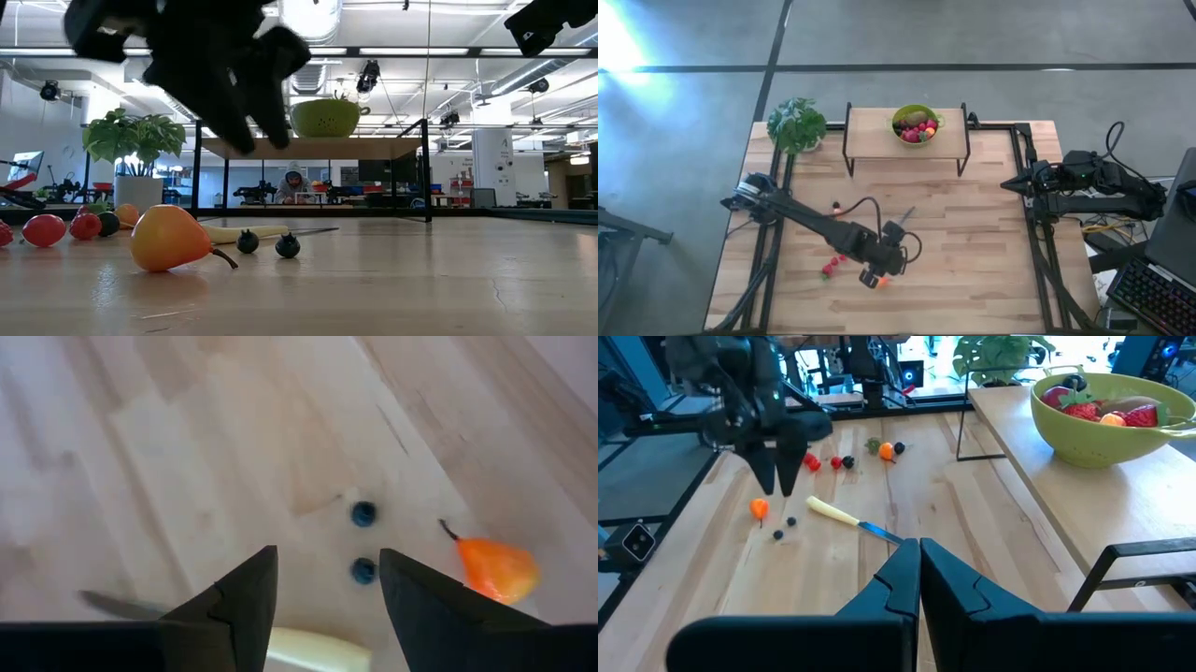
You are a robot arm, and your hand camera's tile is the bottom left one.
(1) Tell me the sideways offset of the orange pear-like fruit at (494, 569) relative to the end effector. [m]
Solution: 0.079 metres to the right
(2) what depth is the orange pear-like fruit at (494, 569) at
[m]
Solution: around 0.139 metres
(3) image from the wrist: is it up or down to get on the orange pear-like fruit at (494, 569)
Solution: down
